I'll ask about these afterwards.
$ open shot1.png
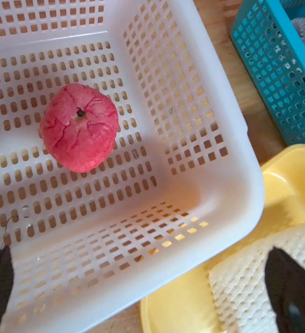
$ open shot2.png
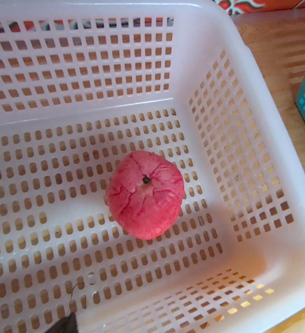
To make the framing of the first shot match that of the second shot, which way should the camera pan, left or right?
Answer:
Left
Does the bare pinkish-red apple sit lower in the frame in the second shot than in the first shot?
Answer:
Yes
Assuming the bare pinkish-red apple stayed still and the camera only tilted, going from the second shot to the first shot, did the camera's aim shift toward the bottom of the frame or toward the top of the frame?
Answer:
Toward the bottom of the frame
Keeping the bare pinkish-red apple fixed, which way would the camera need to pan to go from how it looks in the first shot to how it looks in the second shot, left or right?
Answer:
Left
